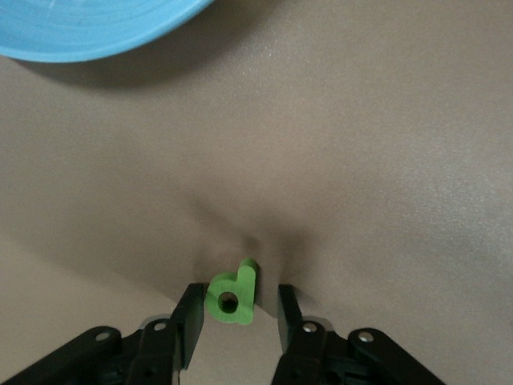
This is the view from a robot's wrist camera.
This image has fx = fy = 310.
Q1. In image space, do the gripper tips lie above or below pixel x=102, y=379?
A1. above

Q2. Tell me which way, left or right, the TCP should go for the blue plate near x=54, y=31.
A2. left

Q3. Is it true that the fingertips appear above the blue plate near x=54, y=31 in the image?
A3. no

